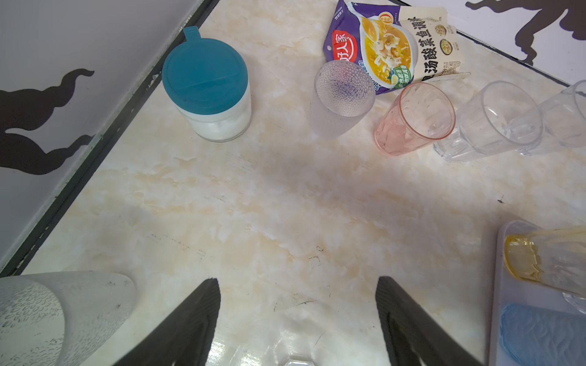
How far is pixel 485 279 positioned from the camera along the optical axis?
0.921ft

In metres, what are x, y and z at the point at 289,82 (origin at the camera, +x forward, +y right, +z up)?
(0.320, -0.011, 0.133)

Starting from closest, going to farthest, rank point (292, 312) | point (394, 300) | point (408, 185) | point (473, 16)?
point (394, 300) → point (292, 312) → point (408, 185) → point (473, 16)

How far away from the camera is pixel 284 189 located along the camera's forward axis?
0.274 metres

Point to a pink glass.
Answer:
[415,116]

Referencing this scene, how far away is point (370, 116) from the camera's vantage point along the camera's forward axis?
0.325 meters

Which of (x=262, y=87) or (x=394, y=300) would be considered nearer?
(x=394, y=300)

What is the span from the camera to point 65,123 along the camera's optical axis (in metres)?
0.263

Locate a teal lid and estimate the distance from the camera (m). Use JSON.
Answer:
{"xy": [206, 82], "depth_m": 0.208}

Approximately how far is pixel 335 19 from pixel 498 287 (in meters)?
0.441

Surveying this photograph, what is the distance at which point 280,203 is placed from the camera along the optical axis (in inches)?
10.57

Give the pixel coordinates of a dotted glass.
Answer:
[340,98]

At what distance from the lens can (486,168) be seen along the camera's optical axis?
0.331 meters

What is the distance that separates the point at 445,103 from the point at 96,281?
40.2 centimetres

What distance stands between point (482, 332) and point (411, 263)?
11.5 centimetres

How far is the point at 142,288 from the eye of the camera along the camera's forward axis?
0.223 meters

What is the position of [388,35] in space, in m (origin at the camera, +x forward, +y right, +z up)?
(0.356, 0.159, 0.224)

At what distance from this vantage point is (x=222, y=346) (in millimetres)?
220

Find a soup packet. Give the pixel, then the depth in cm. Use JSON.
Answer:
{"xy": [390, 47], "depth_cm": 34.8}

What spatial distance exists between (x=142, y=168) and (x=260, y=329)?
0.229 m

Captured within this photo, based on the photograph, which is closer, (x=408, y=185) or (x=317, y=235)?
(x=317, y=235)
